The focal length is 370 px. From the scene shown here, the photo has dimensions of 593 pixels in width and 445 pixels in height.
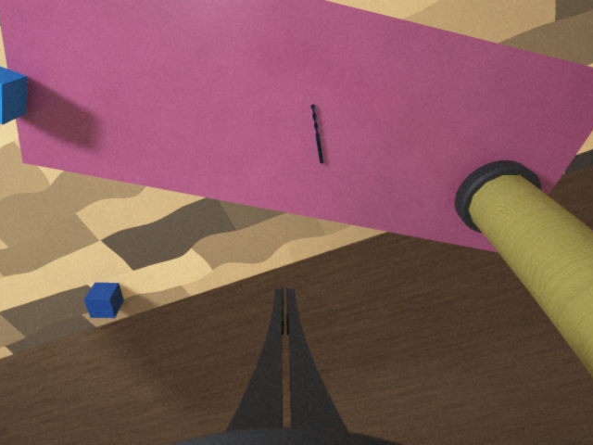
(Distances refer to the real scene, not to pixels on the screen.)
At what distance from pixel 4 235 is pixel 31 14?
0.28m

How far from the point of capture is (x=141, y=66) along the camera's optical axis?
1.189ft

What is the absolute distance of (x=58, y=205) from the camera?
44.1 cm

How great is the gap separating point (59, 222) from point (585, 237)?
558 mm

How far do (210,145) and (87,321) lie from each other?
0.36 metres

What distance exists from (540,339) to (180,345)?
151.8 centimetres

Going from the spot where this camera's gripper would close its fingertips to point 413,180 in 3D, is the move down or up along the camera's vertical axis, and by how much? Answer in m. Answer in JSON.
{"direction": "up", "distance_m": 0.080}

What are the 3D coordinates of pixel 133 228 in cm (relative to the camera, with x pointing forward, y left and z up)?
(46.4, 21.2, -0.8)

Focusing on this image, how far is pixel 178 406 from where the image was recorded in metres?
1.79

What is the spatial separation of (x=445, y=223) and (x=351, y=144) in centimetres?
16.8

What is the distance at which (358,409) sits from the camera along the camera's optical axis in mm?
1842

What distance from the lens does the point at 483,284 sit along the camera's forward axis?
142.9 cm

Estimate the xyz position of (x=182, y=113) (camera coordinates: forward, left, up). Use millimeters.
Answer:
(390, 124, 118)

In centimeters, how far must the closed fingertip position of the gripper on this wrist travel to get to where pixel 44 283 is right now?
50.8

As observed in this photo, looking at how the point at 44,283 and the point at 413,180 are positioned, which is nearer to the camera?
the point at 413,180

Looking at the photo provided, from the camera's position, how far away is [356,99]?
392 millimetres

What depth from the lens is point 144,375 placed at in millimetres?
1649

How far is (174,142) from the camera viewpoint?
0.41 metres

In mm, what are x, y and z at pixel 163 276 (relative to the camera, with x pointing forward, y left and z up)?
(509, 189, -77)

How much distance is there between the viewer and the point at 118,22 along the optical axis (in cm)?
34.1

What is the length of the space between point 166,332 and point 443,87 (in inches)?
56.89
